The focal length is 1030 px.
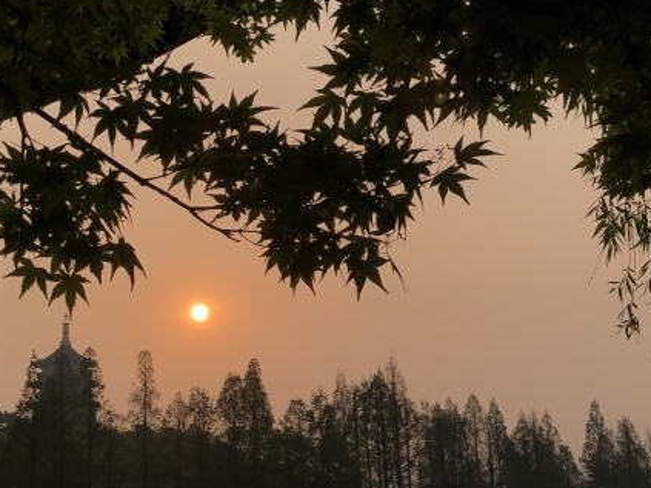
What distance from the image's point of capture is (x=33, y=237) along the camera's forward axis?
3.93m

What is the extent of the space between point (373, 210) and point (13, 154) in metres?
1.42

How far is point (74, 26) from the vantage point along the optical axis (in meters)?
3.80

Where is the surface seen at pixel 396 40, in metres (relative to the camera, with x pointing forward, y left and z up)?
(3.64, -0.25, 0.73)

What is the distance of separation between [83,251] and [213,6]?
141cm

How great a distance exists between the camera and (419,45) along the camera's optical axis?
3.47 m

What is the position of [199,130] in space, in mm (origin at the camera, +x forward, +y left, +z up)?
(3820, 473, 427)

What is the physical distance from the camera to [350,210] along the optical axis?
374 cm

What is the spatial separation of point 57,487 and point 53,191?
71.3 meters

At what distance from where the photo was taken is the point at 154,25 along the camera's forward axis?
14.8 ft

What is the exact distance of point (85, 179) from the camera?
154 inches

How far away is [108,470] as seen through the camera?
74.3 metres

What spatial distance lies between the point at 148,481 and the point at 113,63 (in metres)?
73.9

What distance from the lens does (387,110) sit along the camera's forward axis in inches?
150

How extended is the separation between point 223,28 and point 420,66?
1.29 metres

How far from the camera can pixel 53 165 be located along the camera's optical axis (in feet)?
12.9

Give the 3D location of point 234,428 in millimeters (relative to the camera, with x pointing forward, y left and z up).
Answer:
(78916, 6962, -14025)
